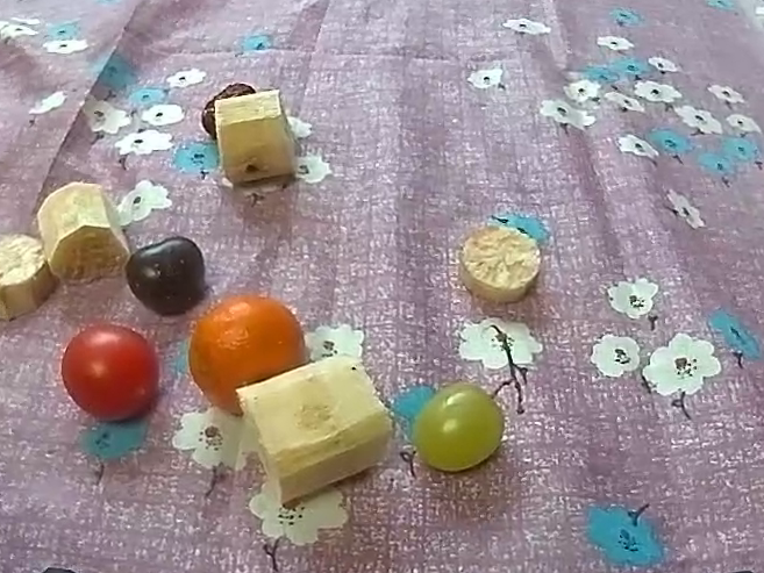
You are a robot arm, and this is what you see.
- Imagine someone sliding the red tomato at column 113, row 377 over to the green grape. Right or left, in the image?
= right
- Does the green grape measure more than 56 millimeters in width? (Y/N)
= N.
